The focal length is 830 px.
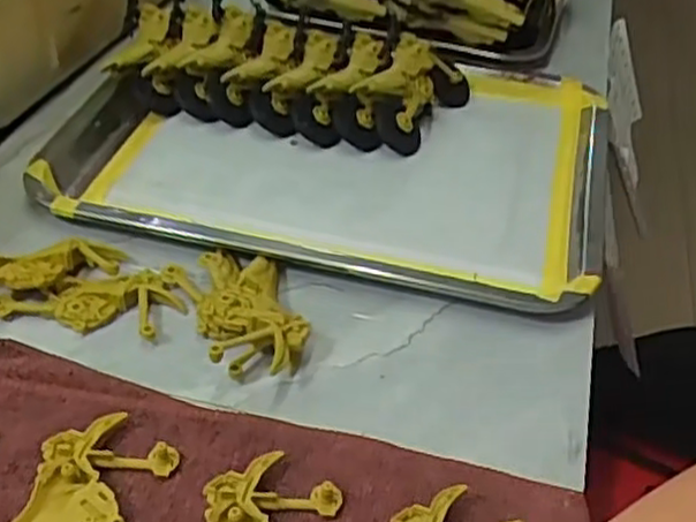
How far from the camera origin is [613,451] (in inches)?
30.17

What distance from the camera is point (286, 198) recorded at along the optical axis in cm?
52.9

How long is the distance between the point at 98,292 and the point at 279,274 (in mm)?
99

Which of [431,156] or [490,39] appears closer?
[431,156]

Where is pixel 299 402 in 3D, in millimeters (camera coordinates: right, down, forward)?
(-24, 70, 411)

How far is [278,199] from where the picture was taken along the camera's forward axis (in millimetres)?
528

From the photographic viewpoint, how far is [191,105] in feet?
1.877

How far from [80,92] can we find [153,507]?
0.326 metres

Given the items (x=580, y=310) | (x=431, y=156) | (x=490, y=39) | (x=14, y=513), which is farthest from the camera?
(x=490, y=39)

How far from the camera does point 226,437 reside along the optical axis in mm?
385

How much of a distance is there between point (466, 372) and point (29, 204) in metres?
0.279

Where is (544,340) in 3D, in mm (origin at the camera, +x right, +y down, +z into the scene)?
(107, 44, 454)

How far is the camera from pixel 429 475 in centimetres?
37.7

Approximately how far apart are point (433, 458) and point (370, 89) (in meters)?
0.269

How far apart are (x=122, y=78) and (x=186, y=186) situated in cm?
9.9

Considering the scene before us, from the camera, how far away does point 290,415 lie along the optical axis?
40.5cm

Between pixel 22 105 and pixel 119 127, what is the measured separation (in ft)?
0.222

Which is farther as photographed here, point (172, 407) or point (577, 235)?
point (577, 235)

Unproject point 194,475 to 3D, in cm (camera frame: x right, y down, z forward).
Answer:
(-6.9, 9.5, 36.7)

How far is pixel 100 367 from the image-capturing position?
1.382 feet

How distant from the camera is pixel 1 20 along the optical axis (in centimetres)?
52.1

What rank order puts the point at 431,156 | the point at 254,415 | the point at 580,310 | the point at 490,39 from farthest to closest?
the point at 490,39 > the point at 431,156 > the point at 580,310 > the point at 254,415

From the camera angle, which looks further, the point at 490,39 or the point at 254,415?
the point at 490,39
